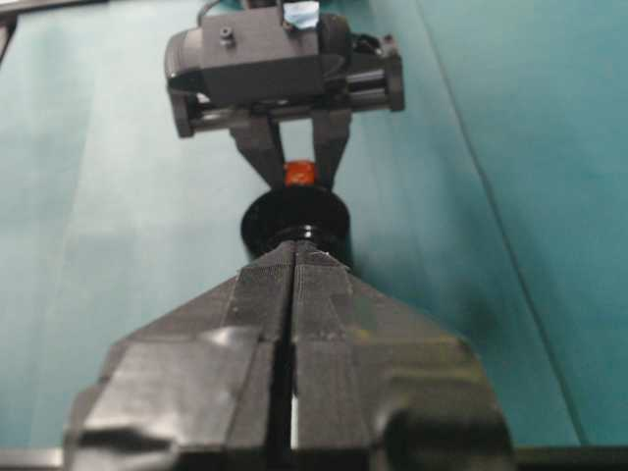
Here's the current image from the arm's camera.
Q: Please verify whether the lens is less than 95cm from the handle at pixel (299,174). Yes or no?
A: Yes.
Q: Compute the depth of the spot at pixel (78,41) in camera coordinates. Measure in cm.
A: 71.2
Q: Next: depth of the spot at pixel (450,77) minus depth of the spot at pixel (63,372). Measure in cm.
A: 18.9
Q: i need the depth for the holder at pixel (295,220)
Measure in cm.
A: 43.4
Q: Where along the depth axis is the spot at pixel (21,185), counting from the camera (cm)?
A: 55.0
Q: From the camera, how far is the spot at pixel (557,415) (cm)?
A: 36.7
Q: Give the depth of the spot at pixel (594,367) relative to the camera. Measure in cm.
A: 38.6
